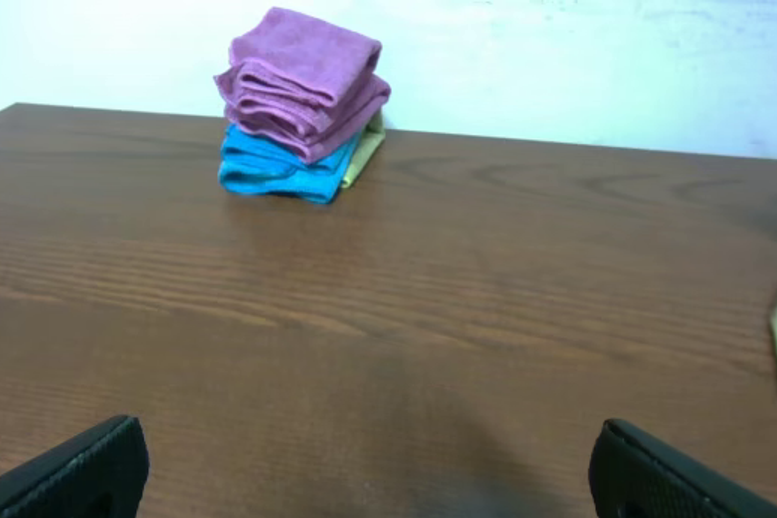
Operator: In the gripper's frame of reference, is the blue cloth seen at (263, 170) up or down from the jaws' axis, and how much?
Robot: It's 4.3 cm down in the gripper's frame.
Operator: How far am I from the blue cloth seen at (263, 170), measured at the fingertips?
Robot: It measures 39.0 cm.
